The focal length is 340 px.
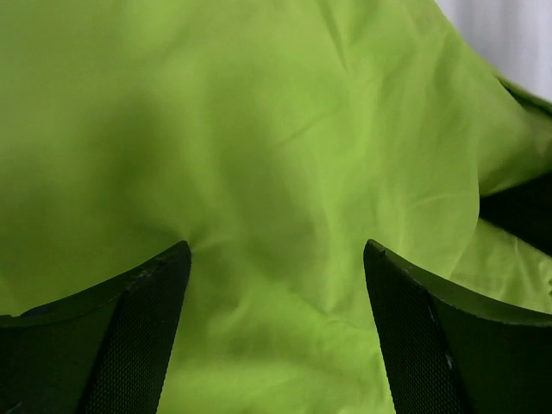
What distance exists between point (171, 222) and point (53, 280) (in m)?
0.046

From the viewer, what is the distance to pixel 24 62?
0.113 m

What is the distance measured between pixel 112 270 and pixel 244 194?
0.062 meters

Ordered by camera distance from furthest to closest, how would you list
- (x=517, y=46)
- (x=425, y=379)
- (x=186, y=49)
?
(x=517, y=46)
(x=186, y=49)
(x=425, y=379)

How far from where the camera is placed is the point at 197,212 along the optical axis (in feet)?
0.470

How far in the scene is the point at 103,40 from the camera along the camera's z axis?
121mm

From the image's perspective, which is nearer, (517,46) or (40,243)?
(40,243)

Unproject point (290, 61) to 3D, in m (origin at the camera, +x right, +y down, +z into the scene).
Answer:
(0.007, -0.071, 0.160)

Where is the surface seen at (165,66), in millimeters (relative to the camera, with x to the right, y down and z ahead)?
(-44, -56, 132)

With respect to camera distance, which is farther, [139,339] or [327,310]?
[327,310]

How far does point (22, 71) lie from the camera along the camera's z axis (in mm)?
114

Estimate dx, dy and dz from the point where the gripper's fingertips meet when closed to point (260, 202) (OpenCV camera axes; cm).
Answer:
(-0.6, -2.1, 0.6)

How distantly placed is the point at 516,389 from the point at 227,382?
0.127 meters

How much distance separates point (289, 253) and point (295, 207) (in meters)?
0.023

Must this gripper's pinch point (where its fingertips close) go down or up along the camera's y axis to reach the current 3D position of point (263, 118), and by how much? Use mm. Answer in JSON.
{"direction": "up", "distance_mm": 59}

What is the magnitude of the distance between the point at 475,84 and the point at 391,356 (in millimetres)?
202

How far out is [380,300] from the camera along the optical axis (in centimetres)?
12.5

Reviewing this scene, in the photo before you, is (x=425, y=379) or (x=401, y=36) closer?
(x=425, y=379)

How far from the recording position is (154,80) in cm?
13.1

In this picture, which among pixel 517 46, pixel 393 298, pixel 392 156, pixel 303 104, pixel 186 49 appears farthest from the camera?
pixel 517 46

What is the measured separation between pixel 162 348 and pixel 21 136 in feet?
0.289

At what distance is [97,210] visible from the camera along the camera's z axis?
12.7cm

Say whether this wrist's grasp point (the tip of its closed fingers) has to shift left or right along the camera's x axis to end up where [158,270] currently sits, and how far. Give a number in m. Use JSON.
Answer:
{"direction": "left", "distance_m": 0.038}

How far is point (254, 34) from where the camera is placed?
14.9cm

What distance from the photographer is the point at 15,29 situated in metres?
0.111

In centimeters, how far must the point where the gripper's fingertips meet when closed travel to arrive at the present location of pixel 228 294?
2.8

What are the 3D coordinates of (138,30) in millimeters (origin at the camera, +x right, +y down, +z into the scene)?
(-52, -68, 126)
